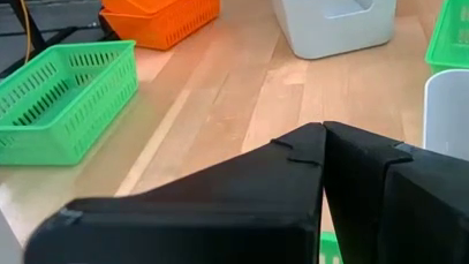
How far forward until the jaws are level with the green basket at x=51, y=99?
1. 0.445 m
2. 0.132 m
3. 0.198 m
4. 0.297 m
4

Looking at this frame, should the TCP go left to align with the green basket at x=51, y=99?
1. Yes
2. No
1

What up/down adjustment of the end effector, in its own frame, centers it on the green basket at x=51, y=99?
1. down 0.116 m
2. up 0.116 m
1

